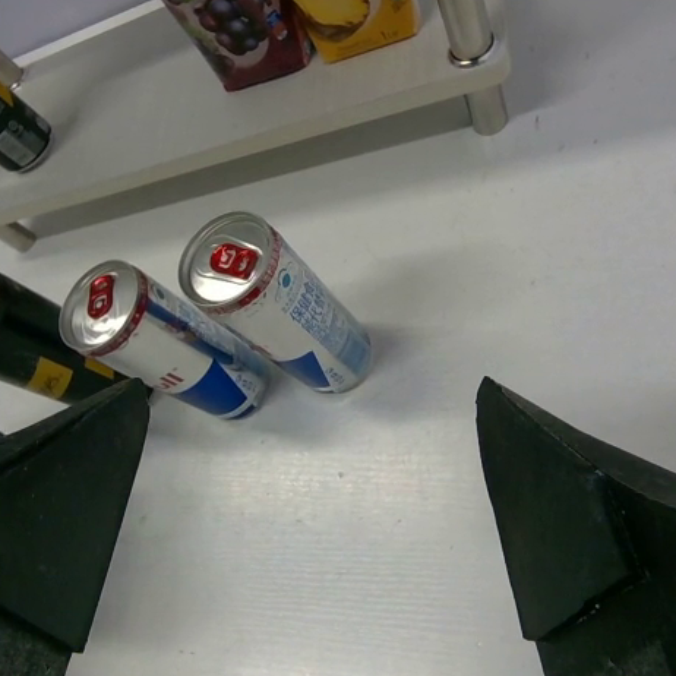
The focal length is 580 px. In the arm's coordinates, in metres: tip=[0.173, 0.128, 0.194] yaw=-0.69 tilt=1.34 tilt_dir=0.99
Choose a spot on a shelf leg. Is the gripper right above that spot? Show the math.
Shelf leg: at (461, 6)
Where the gripper would land: (469, 500)
Offset right in the image ≈ 0.042 m
Offset up in the image ≈ 0.248 m
Image right, in the arm's axes = (cos(yaw), sin(yaw)) = (cos(-0.69), sin(-0.69)) = (0.771, -0.637)
Image up, in the arm's axes = (-sin(yaw), cos(yaw)) = (0.637, 0.771)
Move = offset right * image right + offset up * image up = 0.042 * (0.771, -0.637) + 0.248 * (0.637, 0.771) = (0.190, 0.164) m
New position = tip + move = (0.173, 0.128) + (0.190, 0.164) = (0.363, 0.292) m
Length of the move = sqrt(0.190^2 + 0.164^2) = 0.251 m
Lined up (within 0.02 m)? 0.251 >= 0.02, so no
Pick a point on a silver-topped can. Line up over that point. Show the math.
Silver-topped can: at (240, 271)
Where the gripper would land: (469, 500)
Offset right in the image ≈ -0.067 m
Offset up in the image ≈ 0.086 m
Image right, in the arm's axes = (cos(yaw), sin(yaw)) = (cos(-0.69), sin(-0.69)) = (0.771, -0.637)
Image up, in the arm's axes = (-sin(yaw), cos(yaw)) = (0.637, 0.771)
Move = offset right * image right + offset up * image up = -0.067 * (0.771, -0.637) + 0.086 * (0.637, 0.771) = (0.003, 0.109) m
New position = tip + move = (0.173, 0.128) + (0.003, 0.109) = (0.176, 0.237) m
Length of the move = sqrt(0.003^2 + 0.109^2) = 0.109 m
Lined up to begin with (within 0.02 m)? 0.109 >= 0.02, so no
